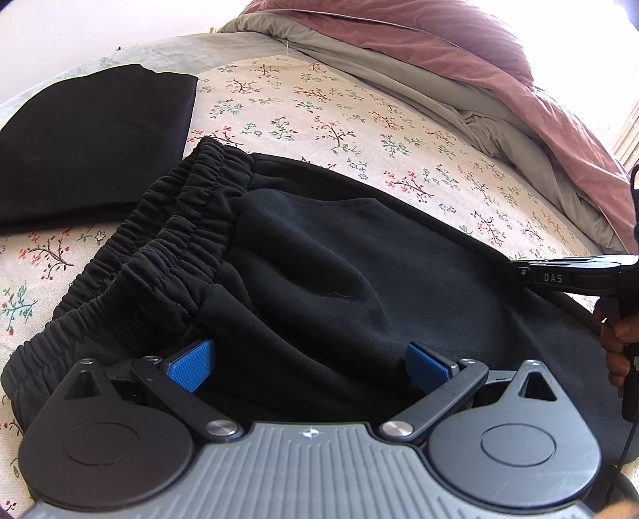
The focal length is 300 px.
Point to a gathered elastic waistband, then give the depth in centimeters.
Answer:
(172, 239), 16.3 centimeters

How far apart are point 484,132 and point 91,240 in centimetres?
63.2

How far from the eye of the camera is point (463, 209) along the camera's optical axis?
0.318m

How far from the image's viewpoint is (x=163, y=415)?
0.060 metres

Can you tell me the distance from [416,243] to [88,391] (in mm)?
245

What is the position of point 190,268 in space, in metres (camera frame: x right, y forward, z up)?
(-0.065, 0.153, 0.003)

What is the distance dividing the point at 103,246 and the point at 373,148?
30.6 cm

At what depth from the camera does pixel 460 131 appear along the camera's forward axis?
47.7cm

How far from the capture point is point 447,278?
22.8 cm

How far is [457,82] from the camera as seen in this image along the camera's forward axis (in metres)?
0.449

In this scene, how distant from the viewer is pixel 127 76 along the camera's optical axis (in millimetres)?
286

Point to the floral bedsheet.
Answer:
[328, 119]

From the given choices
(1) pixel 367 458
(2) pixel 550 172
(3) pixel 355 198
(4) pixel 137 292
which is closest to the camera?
(1) pixel 367 458

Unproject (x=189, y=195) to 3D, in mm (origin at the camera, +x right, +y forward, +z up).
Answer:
(-80, 181, 52)

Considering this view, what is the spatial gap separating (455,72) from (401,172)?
352mm

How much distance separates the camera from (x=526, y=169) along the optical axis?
453 mm

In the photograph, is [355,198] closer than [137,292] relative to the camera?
No

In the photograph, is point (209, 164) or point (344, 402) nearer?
point (344, 402)

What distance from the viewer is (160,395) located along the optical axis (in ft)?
0.230
